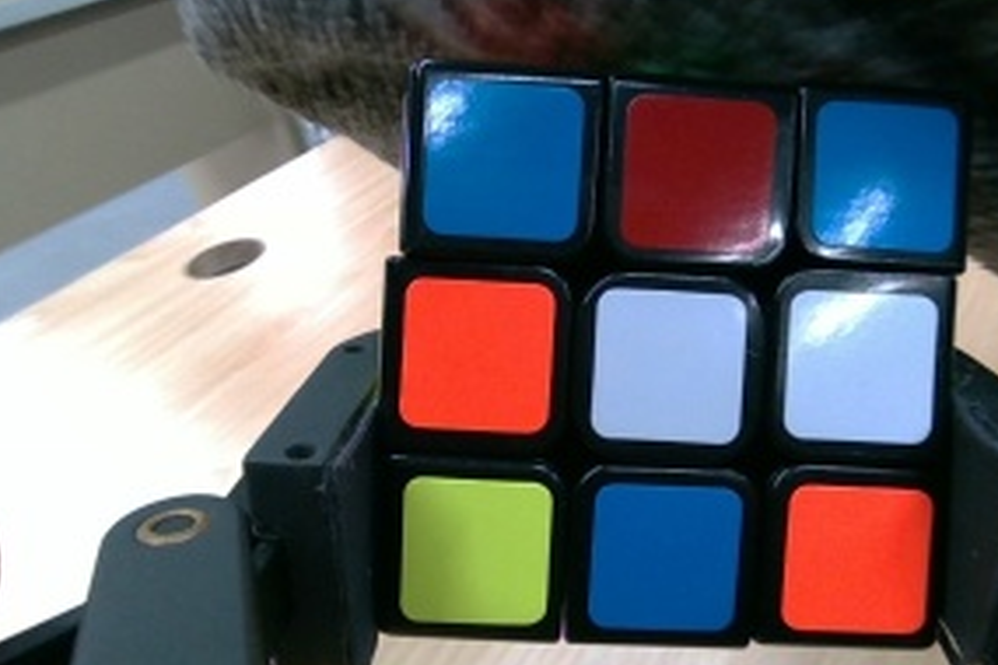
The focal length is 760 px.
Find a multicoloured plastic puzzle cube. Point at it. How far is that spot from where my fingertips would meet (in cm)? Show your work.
Where the fingertips would meet: at (628, 410), depth ≈ 11.2 cm
Multicoloured plastic puzzle cube: at (667, 348), depth ≈ 8.3 cm
Forward = object depth - fingertip depth = 8.3 - 11.2 = -2.9 cm
Right of the fingertips ≈ 0.1 cm
Down from the fingertips ≈ -0.9 cm
Total distance = sqrt(forward^2 + right^2 + down^2) = sqrt((-2.9)^2 + 0.1^2 + (-0.9)^2) = 3.0 cm
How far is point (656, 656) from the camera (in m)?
0.213
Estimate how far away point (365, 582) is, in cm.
8.2
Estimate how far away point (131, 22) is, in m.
1.467
